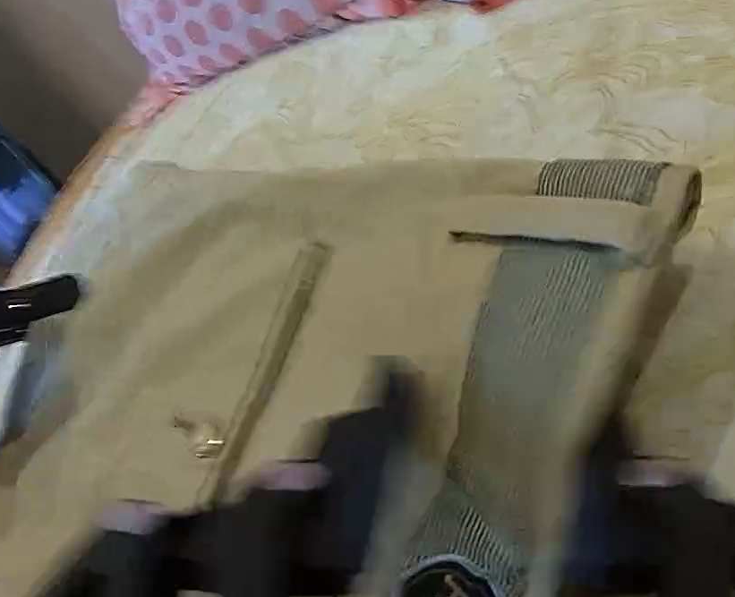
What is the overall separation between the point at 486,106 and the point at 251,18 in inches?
10.94

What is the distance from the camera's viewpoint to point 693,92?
0.145 metres

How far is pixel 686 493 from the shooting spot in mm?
68

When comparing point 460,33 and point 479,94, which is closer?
point 479,94

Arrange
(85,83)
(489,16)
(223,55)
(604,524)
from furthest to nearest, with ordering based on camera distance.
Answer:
(85,83), (223,55), (489,16), (604,524)

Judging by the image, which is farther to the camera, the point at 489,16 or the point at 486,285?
the point at 489,16

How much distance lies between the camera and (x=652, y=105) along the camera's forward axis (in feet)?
0.504

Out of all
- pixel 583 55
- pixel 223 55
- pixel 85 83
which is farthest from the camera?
pixel 85 83

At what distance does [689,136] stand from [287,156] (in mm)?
199

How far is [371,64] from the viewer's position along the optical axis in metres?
0.285

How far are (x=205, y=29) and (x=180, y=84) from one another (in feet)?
0.383

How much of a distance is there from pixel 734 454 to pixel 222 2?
0.453m

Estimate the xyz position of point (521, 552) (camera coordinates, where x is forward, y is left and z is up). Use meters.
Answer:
(0.085, -0.024, -0.044)

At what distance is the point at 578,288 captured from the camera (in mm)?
97

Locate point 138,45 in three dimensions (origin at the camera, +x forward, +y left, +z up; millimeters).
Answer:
(505, 256, 255)

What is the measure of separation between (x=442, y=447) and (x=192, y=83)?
20.42 inches

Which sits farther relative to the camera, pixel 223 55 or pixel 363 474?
pixel 223 55

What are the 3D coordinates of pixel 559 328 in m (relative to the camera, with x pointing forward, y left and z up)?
(0.097, -0.035, -0.006)

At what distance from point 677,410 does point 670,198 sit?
4.6 cm

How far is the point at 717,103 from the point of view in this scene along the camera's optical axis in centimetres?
13.7

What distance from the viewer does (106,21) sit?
0.694m

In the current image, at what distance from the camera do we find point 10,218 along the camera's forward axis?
113.7 cm

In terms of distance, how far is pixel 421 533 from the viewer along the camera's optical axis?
9.0cm
